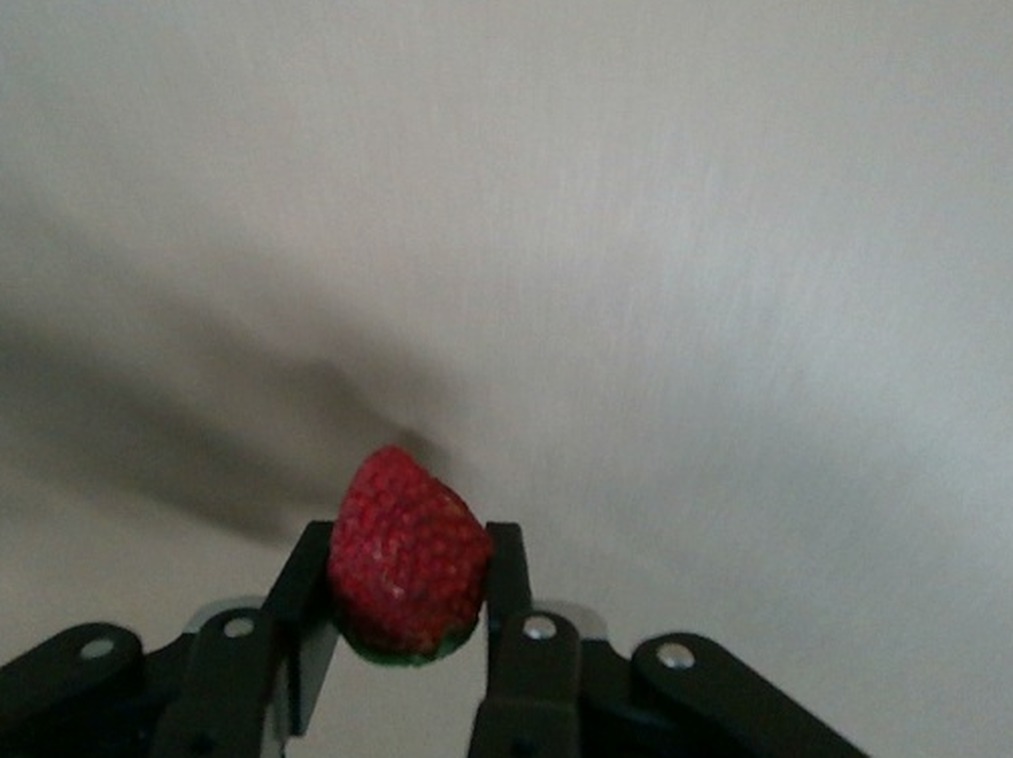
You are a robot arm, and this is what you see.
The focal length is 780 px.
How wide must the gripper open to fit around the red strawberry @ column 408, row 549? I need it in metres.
Approx. 0.029 metres.
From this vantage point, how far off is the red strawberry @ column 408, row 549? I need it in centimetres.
Approx. 13.3 centimetres.
